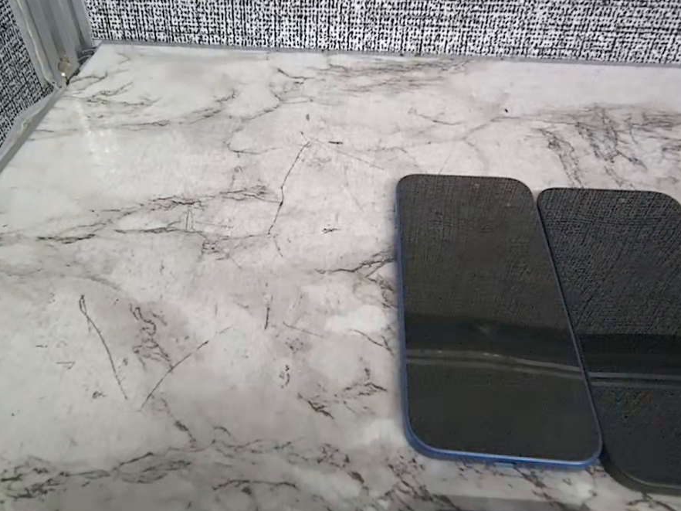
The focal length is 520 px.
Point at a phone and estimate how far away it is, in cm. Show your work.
Location: (494, 376)
Edges: (402, 324), (565, 317)
Apparent size = √((565 - 402)² + (324 - 317)²) = 163 px
True size ≈ 7.0 cm
Distance = focal length · true size / apparent size = 520 · 7.0 / 163 = 22.3 cm
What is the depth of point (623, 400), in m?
0.199
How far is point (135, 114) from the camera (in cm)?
35.3
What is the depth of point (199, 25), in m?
0.451
